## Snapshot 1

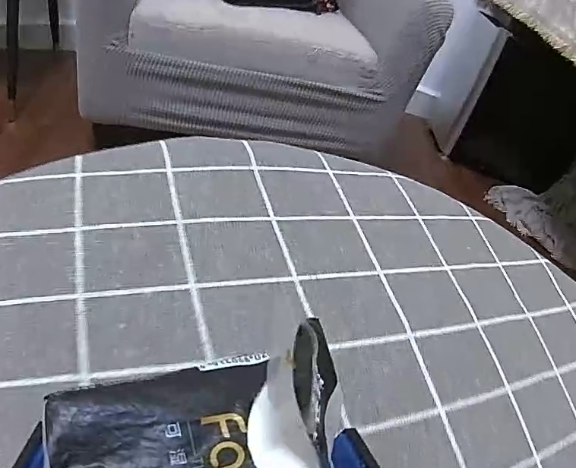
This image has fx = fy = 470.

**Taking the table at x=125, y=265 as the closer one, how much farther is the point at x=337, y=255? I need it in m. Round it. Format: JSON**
{"answer_m": 0.04}

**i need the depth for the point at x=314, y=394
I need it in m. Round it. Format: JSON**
{"answer_m": 0.11}

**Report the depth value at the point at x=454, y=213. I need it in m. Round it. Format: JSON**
{"answer_m": 0.25}

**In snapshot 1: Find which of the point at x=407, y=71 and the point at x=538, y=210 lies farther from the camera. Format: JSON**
{"answer": "point at x=538, y=210"}

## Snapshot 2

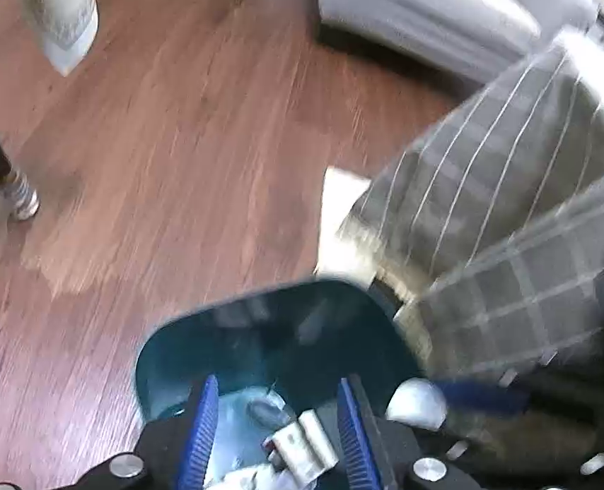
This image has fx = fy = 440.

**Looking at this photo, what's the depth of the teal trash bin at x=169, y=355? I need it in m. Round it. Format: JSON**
{"answer_m": 0.34}

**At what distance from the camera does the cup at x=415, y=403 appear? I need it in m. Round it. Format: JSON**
{"answer_m": 0.22}

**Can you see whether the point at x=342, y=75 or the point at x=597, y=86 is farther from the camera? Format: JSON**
{"answer": "point at x=342, y=75"}

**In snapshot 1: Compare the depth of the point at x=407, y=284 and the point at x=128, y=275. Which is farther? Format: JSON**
{"answer": "point at x=407, y=284"}

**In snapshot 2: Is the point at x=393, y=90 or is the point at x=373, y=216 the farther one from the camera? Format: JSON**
{"answer": "point at x=393, y=90"}

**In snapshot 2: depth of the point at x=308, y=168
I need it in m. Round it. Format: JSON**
{"answer_m": 0.86}

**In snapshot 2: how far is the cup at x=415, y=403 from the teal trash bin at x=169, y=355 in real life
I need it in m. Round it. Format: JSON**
{"answer_m": 0.21}

